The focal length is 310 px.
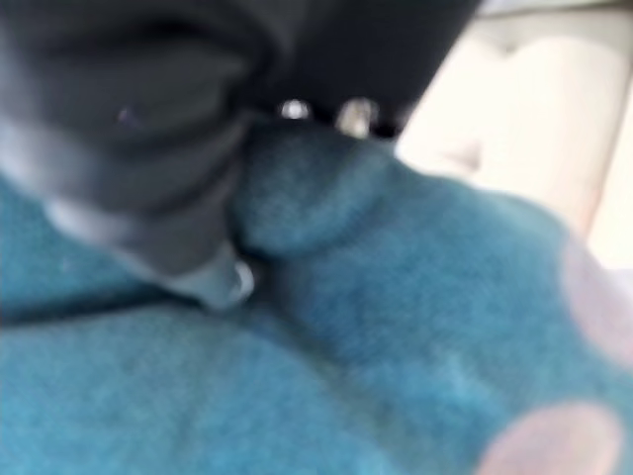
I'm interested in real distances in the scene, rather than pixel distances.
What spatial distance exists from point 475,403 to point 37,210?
0.120 meters

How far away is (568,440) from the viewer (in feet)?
0.285

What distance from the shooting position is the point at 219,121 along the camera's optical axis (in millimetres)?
60

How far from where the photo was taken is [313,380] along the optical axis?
0.263 ft

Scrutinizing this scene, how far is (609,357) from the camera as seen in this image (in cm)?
9.2

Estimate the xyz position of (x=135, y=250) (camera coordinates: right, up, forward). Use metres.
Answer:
(-0.036, 0.000, 0.068)

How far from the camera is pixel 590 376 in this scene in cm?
8.9

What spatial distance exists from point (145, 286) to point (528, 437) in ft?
0.366

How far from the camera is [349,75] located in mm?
74

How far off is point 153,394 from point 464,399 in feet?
0.259

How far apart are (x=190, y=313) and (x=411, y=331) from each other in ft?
0.197

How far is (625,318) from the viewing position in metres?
0.099

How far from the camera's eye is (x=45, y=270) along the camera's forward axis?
76 mm

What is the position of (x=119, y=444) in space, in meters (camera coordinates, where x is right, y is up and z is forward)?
(-0.042, -0.045, 0.073)

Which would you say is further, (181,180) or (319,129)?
(319,129)

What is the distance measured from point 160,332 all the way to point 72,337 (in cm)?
2.1

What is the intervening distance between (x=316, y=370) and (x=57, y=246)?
0.235 ft

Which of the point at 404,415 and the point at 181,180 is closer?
the point at 181,180

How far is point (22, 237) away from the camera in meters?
0.075

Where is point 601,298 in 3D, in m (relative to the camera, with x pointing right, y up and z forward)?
(0.092, -0.014, 0.095)

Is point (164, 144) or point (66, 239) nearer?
point (164, 144)
